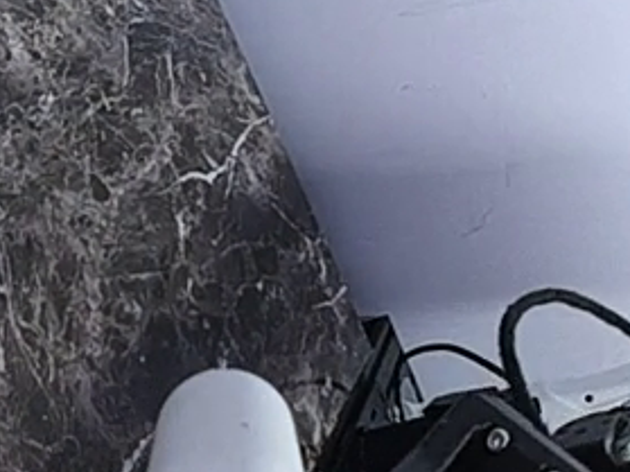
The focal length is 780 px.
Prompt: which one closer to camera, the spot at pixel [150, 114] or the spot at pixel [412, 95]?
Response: Pretty sure it's the spot at pixel [150, 114].

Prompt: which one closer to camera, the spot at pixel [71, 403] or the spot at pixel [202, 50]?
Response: Pretty sure it's the spot at pixel [71, 403].

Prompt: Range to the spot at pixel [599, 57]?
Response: Depth: 65.7 cm.

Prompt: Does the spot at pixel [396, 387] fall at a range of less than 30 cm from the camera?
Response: No

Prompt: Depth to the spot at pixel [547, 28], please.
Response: Maybe 66.1 cm.

